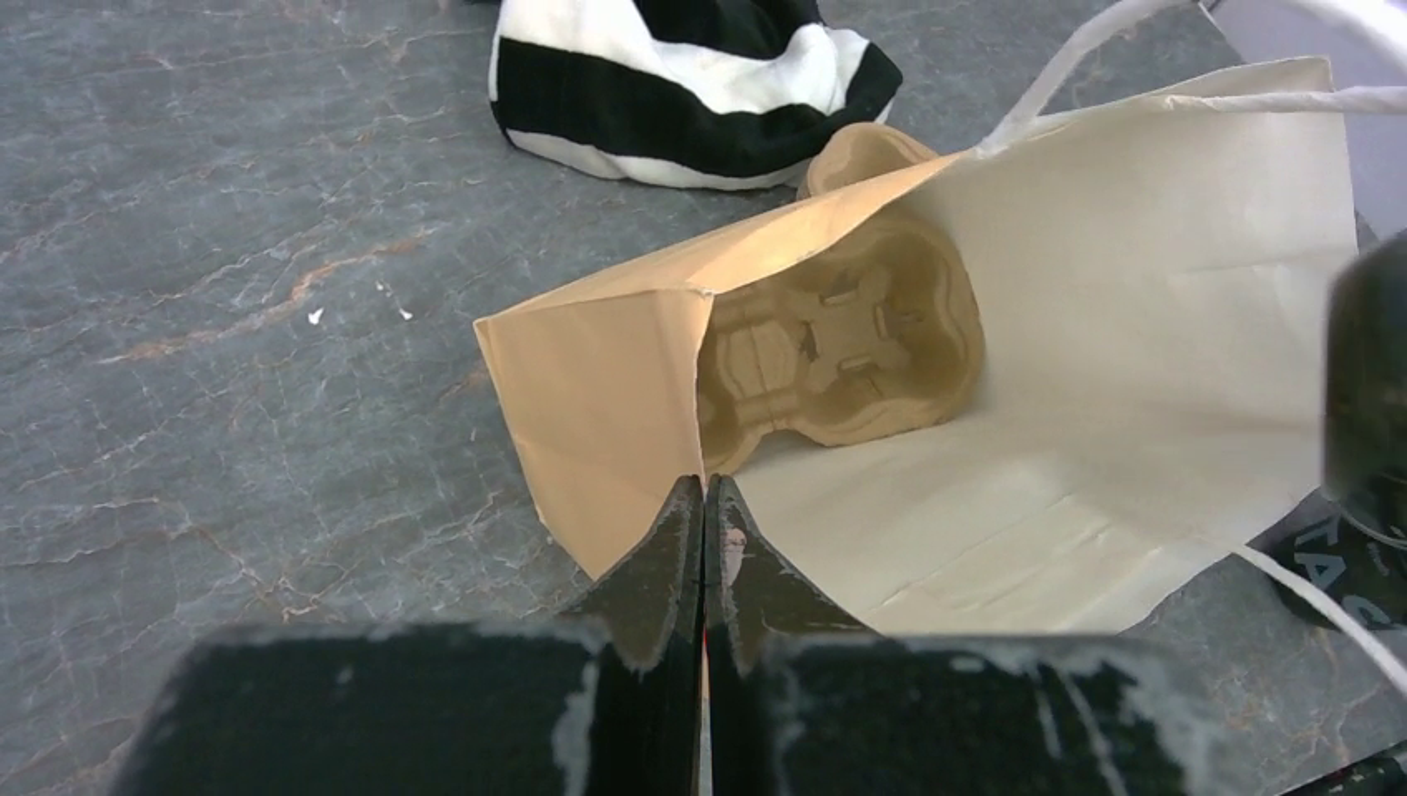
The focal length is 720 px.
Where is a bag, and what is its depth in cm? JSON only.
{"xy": [1145, 214], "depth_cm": 25.2}
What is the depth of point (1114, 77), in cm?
69.8
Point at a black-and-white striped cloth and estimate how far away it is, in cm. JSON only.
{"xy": [666, 92], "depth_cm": 44.2}
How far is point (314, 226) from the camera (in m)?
0.42
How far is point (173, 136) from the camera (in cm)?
42.8
